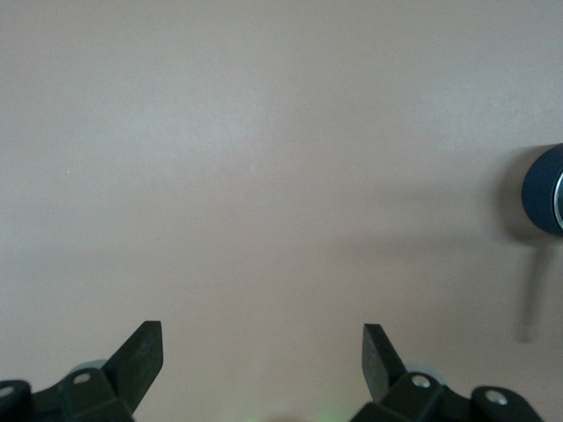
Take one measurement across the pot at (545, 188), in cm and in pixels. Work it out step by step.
Actual size ≈ 12.4 cm
Opposite edges: (542, 155), (542, 230)
Size in pixels = 230 - 155 = 75 px
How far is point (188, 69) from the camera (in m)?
0.581
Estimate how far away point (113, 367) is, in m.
0.115
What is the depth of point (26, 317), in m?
0.687
